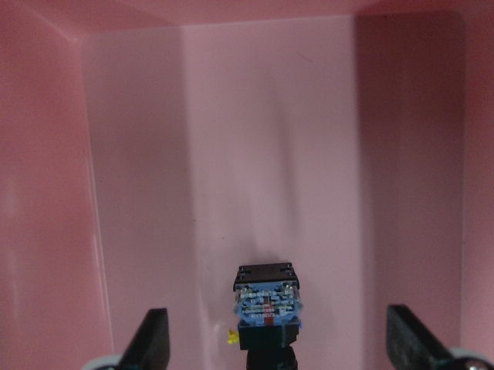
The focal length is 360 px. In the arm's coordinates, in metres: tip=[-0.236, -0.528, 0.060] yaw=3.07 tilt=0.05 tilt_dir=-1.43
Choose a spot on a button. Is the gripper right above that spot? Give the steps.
Button: pixel (266, 309)
Spot straight below the gripper: (272, 294)
Gap right in the image ≈ -0.002 m
Gap up in the image ≈ -0.007 m
Image right, in the arm's axes = (cos(yaw), sin(yaw)) = (cos(3.07), sin(3.07)) = (-0.997, 0.072)
Image up, in the arm's axes = (-sin(yaw), cos(yaw)) = (-0.072, -0.997)
Move = gap right · image right + gap up · image up = -0.002 · (-0.997, 0.072) + (-0.007) · (-0.072, -0.997) = (0.002, 0.007) m
Goal = tip + move = (-0.236, -0.528) + (0.002, 0.007) = (-0.234, -0.521) m
Distance to move = √(0.002² + 0.007²) = 0.007 m
Lined up (within 0.02 m)? 0.007 < 0.02, so yes
